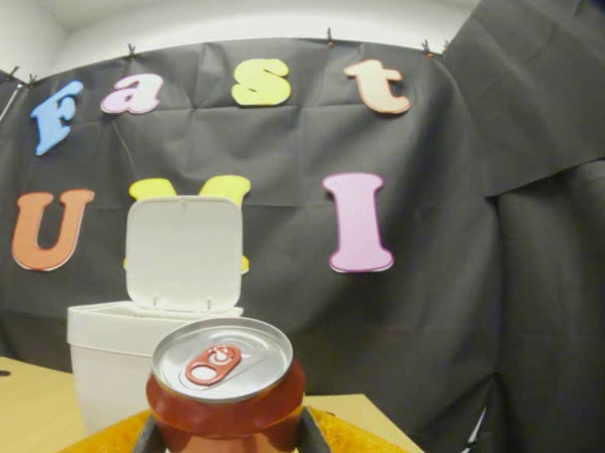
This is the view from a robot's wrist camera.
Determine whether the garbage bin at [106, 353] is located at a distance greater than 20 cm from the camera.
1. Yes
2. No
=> 1. Yes
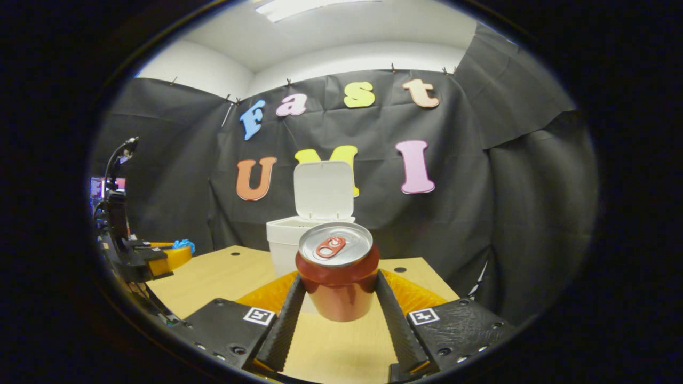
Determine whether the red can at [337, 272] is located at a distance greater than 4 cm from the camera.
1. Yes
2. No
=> 1. Yes
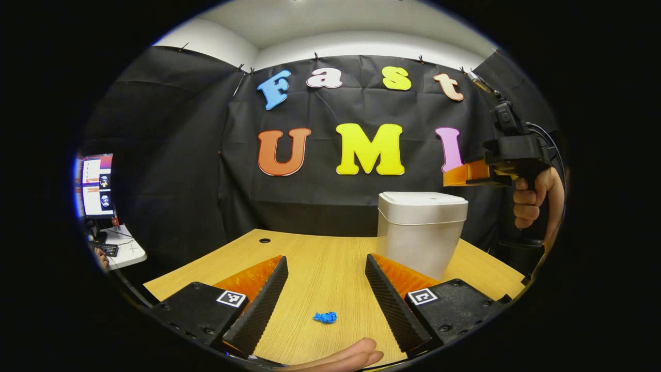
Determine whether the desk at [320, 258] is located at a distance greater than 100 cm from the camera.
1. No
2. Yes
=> 1. No
